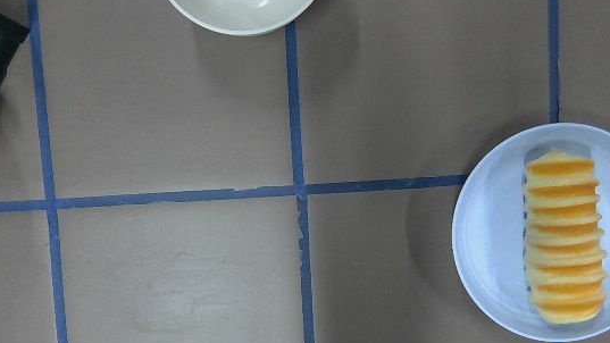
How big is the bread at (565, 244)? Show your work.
Real span ~ 15.3 cm
Opposite edges: (564, 152), (566, 322)
Apparent span = sqrt((566 - 564)**2 + (322 - 152)**2) = 170 px
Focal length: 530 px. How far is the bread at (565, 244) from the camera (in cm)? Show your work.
Distance from the camera = focal length * real span / apparent span = 530 * 15.3 / 170 = 47.7 cm
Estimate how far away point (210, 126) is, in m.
0.50
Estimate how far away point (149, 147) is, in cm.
50.5
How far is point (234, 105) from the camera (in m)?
0.50
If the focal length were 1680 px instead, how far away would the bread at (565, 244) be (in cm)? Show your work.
Distance from the camera = focal length * real span / apparent span = 1680 * 15.3 / 170 = 151.2 cm
